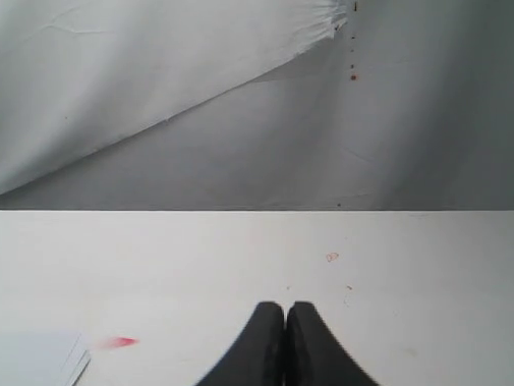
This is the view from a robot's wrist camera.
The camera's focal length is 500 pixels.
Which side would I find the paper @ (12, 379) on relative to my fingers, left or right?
left
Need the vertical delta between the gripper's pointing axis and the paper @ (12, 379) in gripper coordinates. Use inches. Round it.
7 down
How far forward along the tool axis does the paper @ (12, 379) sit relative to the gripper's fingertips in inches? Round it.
9
